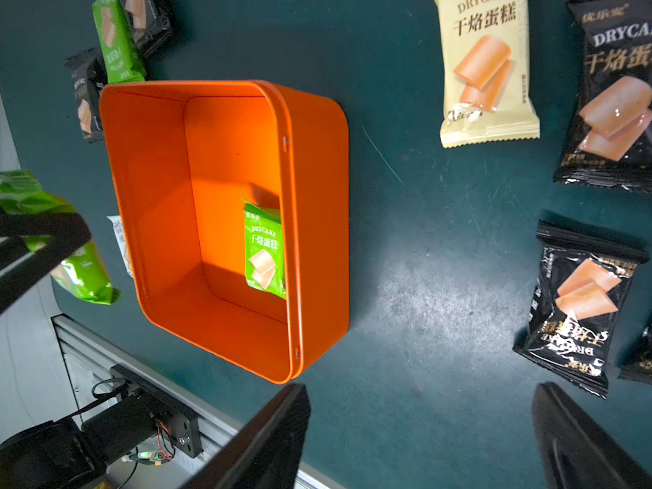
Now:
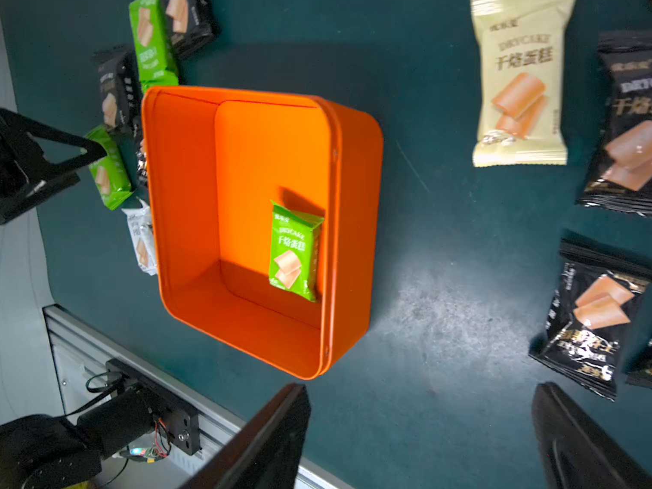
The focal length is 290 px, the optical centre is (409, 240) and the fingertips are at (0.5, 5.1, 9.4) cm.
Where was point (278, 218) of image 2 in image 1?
[249, 216]
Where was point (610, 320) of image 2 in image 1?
[596, 309]
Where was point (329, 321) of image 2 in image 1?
[297, 321]
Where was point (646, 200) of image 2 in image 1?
[631, 171]
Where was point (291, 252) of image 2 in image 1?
[264, 251]
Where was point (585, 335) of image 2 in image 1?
[569, 326]
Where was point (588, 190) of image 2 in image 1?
[565, 164]
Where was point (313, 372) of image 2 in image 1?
[285, 375]
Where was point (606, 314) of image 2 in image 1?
[591, 302]
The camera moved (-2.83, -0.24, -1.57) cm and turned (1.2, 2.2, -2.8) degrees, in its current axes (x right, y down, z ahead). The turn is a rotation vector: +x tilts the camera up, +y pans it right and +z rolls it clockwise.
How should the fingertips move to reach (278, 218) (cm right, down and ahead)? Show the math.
Match in image 1: (249, 216)
Lens distortion: small
Corrected for the turn = (249, 216) rotated by (-1.2, -2.2, 2.8) degrees = (236, 213)
Parallax in x = 236 - 278 = -42 px
Pixels from centre = 236 - 409 = -173 px
Depth = (focal length * move right - pixels from centre * move ahead) / parallax = (290 * (-2.83) - (-173) * (-1.57)) / (-42) = (-820.7 - 271.61) / (-42) = -1092.31 / (-42) = 26.0 cm
Right of the camera = (x - centre x) * depth / focal length = (278 - 409) * 26.0 / 290 = -11.7 cm
Down from the camera = (y - centre y) * depth / focal length = (218 - 240) * 26.0 / 290 = -2.0 cm
Offset = (right, down, depth) - fingertips = (-11.7, -2.0, 26.0) - (0.5, 5.1, 9.4) = (-12.2, -7.1, 16.6) cm
If I closed now, would that point be between the fingertips? no
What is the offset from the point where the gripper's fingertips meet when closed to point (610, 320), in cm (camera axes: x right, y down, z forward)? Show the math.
Match in image 1: (596, 309)
Lens distortion: small
Corrected for the turn = (596, 309) rotated by (-1.2, -2.2, 2.8) degrees = (578, 322)
Parallax in x = 578 - 610 = -32 px
Pixels from centre = 578 - 409 = 169 px
Depth = (focal length * move right - pixels from centre * move ahead) / parallax = (290 * (-2.83) - 169 * (-1.57)) / (-32) = (-820.7 - (-265.33)) / (-32) = -555.37 / (-32) = 17.4 cm
Right of the camera ≈ 12.1 cm
Down from the camera ≈ 4.5 cm
Offset = (right, down, depth) - fingertips = (12.1, 4.5, 17.4) - (0.5, 5.1, 9.4) = (11.6, -0.6, 8.0) cm
If I closed now, would that point be between the fingertips? no
